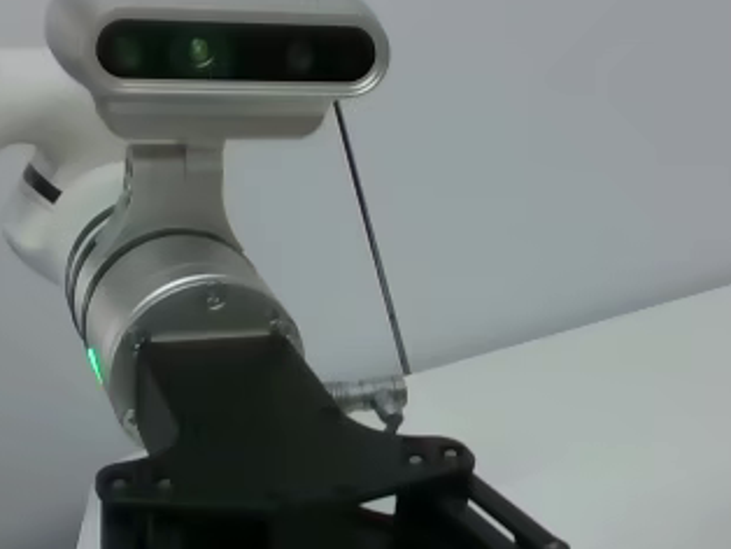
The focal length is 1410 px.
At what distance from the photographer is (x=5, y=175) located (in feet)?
2.56

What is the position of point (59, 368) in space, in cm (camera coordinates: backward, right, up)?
(-80.3, -17.5, -5.4)

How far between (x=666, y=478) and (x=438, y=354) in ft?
0.83

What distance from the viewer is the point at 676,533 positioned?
544 mm

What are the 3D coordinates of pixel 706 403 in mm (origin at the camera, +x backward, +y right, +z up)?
(-659, 160, -61)

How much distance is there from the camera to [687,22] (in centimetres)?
80.5

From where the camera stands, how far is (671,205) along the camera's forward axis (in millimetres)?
824

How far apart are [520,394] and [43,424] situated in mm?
277

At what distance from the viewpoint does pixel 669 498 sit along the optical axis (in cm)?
57.5

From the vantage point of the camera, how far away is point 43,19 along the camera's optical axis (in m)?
0.77

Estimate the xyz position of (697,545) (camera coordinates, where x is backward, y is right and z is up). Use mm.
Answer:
(-532, 126, -103)

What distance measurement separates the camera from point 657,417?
659 millimetres

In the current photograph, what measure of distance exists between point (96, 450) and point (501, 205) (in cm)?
27.4

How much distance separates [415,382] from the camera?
0.80 m

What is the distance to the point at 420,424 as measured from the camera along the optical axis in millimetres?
727

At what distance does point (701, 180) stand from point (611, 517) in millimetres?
309

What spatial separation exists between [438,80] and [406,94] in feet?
0.07
